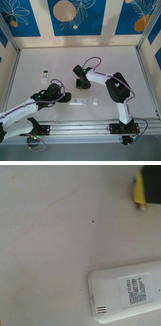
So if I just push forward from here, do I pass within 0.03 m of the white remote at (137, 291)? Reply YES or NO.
NO
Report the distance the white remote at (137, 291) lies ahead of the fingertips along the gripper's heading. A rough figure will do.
approximately 0.08 m
